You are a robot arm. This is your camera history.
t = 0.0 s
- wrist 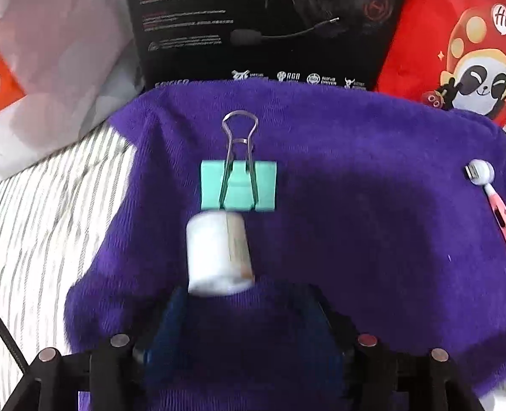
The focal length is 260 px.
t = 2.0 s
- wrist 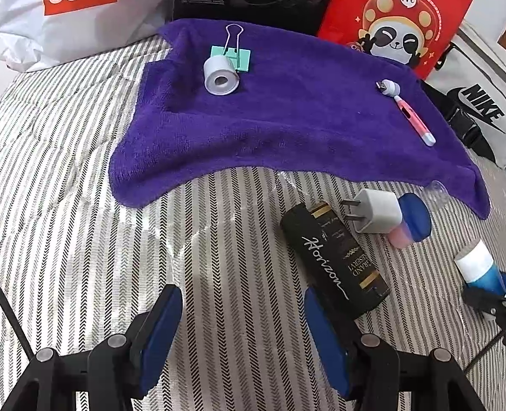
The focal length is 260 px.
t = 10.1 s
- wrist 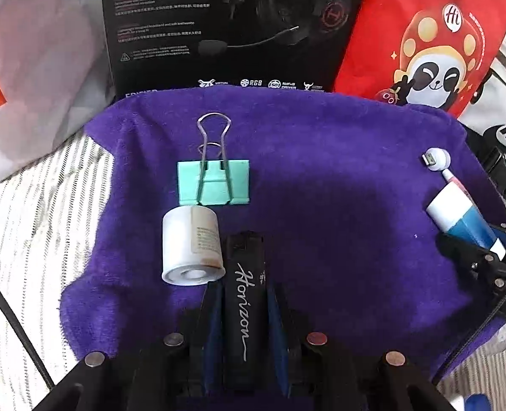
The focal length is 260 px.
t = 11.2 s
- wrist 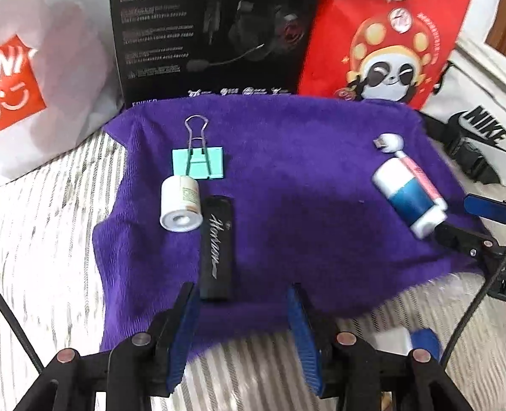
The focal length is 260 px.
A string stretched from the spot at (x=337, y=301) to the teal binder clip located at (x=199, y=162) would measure 153mm.
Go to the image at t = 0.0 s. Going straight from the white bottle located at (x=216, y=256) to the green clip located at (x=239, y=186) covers 47mm.
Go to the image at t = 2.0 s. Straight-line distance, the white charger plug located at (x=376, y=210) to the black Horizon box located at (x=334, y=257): 46mm.
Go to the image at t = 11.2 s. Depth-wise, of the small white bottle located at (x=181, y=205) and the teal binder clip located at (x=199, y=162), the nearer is the small white bottle.
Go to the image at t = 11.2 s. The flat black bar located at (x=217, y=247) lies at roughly 170mm from the camera.
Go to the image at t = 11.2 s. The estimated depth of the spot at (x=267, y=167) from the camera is 234mm.
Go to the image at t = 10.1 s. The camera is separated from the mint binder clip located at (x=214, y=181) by 148mm.
